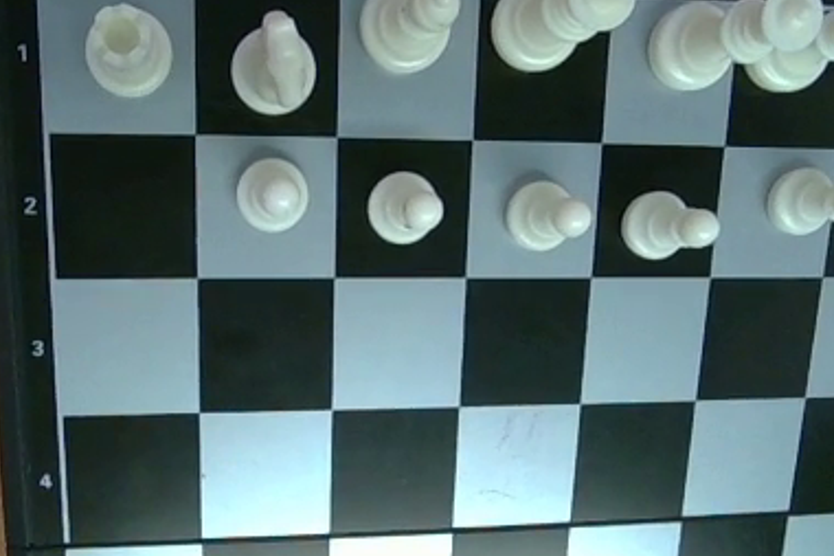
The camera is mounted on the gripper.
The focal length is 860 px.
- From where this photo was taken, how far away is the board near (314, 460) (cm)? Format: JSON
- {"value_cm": 20.8}
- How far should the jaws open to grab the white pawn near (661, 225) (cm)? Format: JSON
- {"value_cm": 1.4}
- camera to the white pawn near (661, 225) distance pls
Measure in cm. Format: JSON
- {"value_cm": 19.7}
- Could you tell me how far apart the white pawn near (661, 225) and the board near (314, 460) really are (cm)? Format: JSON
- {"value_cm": 9.8}
